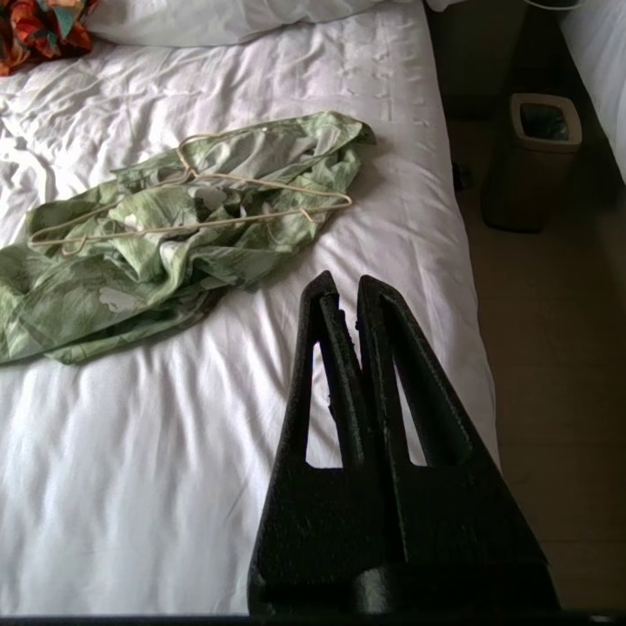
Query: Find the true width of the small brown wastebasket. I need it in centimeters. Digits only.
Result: 19.0
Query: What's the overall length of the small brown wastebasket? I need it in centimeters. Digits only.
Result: 36.9
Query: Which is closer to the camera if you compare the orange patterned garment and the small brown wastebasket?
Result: orange patterned garment
